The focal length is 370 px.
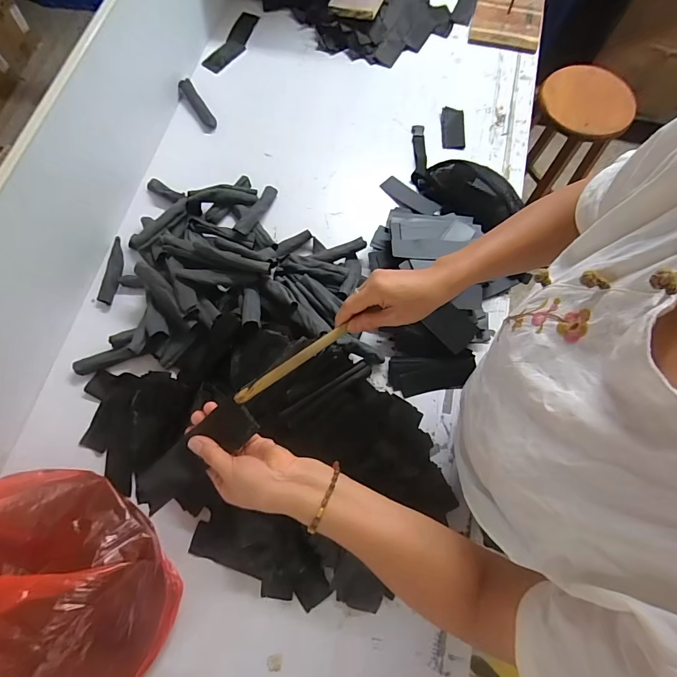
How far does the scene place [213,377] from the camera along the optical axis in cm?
65.8

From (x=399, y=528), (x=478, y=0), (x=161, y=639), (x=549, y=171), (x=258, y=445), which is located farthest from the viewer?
(x=549, y=171)

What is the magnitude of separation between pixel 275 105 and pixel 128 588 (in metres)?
1.055

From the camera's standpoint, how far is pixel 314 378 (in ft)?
1.823

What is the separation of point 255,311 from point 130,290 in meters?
0.328

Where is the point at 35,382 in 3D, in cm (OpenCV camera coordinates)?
(-62.6, 9.0, 76.5)

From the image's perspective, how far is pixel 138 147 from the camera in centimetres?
96.0

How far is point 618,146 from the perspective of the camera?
6.027ft

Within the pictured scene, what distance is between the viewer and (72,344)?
0.751 meters

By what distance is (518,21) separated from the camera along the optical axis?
1.060 m

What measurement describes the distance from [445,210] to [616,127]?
793 mm

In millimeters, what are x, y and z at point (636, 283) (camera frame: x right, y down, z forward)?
(204, -38, 257)

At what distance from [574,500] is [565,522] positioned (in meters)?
0.017

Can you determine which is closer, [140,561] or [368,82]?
[140,561]

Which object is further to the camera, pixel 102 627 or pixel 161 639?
pixel 161 639

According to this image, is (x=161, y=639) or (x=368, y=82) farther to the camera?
(x=368, y=82)

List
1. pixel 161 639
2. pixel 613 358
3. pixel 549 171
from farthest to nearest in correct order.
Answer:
pixel 549 171
pixel 161 639
pixel 613 358

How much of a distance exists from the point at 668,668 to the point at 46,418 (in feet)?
2.924

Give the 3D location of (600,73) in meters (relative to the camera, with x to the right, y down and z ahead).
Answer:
(0.834, -0.847, 1.205)

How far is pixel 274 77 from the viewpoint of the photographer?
98.8 centimetres

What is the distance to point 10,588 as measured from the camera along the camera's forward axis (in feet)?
1.538

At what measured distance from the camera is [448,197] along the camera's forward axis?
0.862m

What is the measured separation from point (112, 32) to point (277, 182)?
44.5 centimetres
